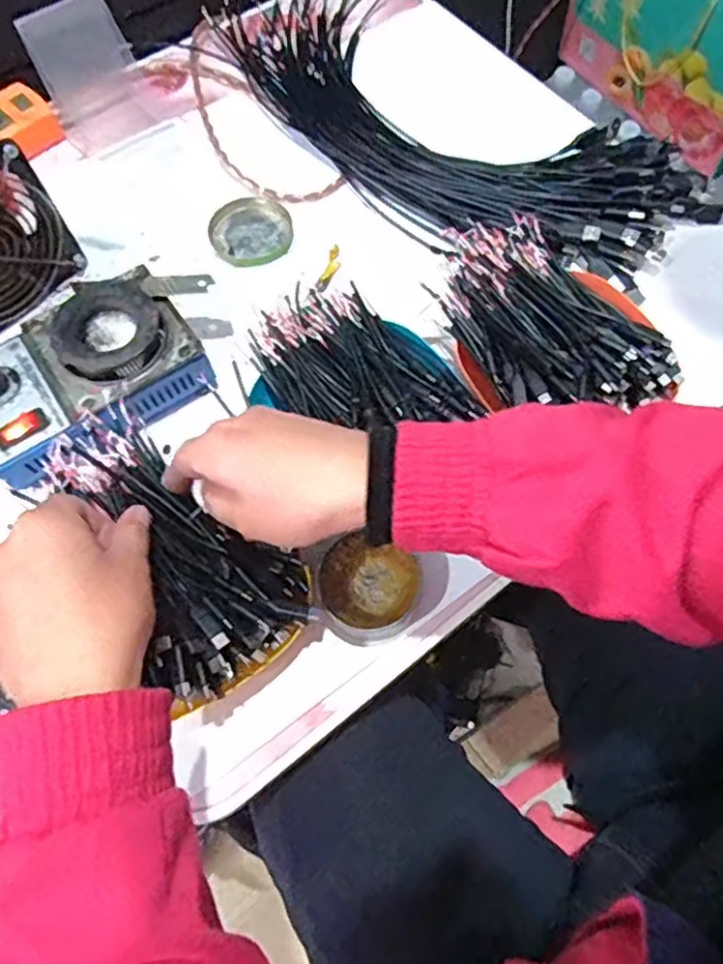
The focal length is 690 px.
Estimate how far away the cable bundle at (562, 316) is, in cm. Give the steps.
Edge pixels: (448, 237), (636, 407)
Actual size ≈ 17.3 cm
Apparent size = sqrt((636 - 448)^2 + (407 - 237)^2) = 253 px
Depth = focal length * actual size / apparent size = 690 * 17.3 / 253 = 47.2 cm
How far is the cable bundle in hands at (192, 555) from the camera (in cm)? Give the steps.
Edge pixels: (113, 405), (252, 674)
Actual size ≈ 17.7 cm
Apparent size = sqrt((252 - 113)^2 + (674 - 405)^2) = 303 px
Depth = focal length * actual size / apparent size = 690 * 17.7 / 303 = 40.3 cm
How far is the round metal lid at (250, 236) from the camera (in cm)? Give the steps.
Edge pixels: (207, 230), (293, 230)
Actual size ≈ 7.0 cm
Apparent size = 293 - 207 = 86 px
Depth = focal length * actual size / apparent size = 690 * 7.0 / 86 = 56.2 cm
